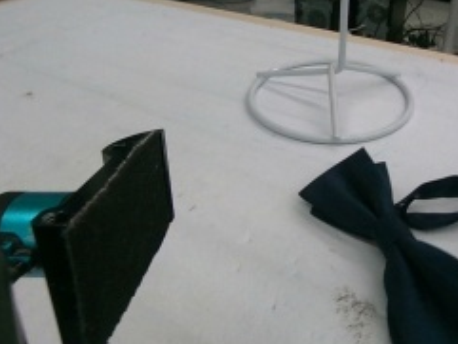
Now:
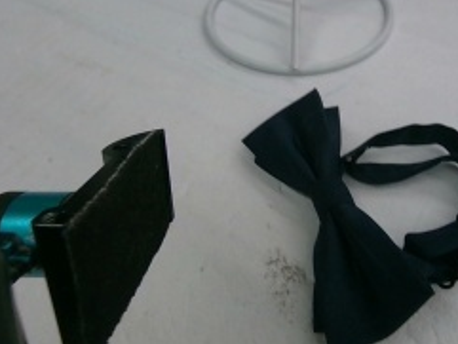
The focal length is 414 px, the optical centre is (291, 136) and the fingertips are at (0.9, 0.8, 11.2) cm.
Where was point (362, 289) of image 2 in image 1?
[438, 311]
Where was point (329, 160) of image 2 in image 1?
[386, 202]
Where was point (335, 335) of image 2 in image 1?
out of view
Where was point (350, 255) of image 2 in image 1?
[421, 281]
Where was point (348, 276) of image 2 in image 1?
[423, 300]
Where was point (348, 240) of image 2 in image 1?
[418, 266]
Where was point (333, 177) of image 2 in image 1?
[392, 216]
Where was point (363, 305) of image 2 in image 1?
[443, 326]
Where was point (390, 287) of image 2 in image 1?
out of view
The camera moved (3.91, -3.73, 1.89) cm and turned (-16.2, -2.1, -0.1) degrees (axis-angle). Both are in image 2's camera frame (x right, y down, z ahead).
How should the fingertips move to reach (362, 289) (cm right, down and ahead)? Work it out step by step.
In image 1: (438, 311)
Lens distortion: small
With the camera's turn undone = (438, 311) rotated by (16.2, 2.1, 0.1) degrees = (444, 186)
Shift in y = 186 - 289 = -103 px
Pixels from centre = 186 - 136 = 50 px
Depth = (focal length × move down - pixels from centre × move ahead) / shift = (414 × (-3.73) - 50 × 1.89) / (-103) = (-1544.22 - 94.5) / (-103) = -1638.72 / (-103) = 15.9 cm
Right of the camera = (x - centre x) × depth / focal length = (362 - 291) × 15.9 / 414 = 2.7 cm
Down from the camera = (y - centre y) × depth / focal length = (289 - 136) × 15.9 / 414 = 5.9 cm
From the fingertips = (right, down, depth) - fingertips = (2.7, 5.9, 15.9) - (0.9, 0.8, 11.2) = (1.8, 5.1, 4.7) cm
Would the fingertips close on that exact spot? no
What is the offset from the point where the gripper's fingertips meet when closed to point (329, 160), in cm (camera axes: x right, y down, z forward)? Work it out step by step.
In image 1: (386, 202)
Lens distortion: small
With the camera's turn undone = (386, 202) rotated by (16.2, 2.1, 0.1) degrees = (402, 84)
Shift in y = 84 - 160 = -76 px
Pixels from centre = 84 - 136 = -52 px
Depth = (focal length × move down - pixels from centre × move ahead) / shift = (414 × (-3.73) - (-52) × 1.89) / (-76) = (-1544.22 - (-98.28)) / (-76) = -1445.94 / (-76) = 19.0 cm
Right of the camera = (x - centre x) × depth / focal length = (329 - 291) × 19.0 / 414 = 1.7 cm
Down from the camera = (y - centre y) × depth / focal length = (160 - 136) × 19.0 / 414 = 1.1 cm
From the fingertips = (right, down, depth) - fingertips = (1.7, 1.1, 19.0) - (0.9, 0.8, 11.2) = (0.8, 0.3, 7.8) cm
Would the fingertips close on that exact spot? no
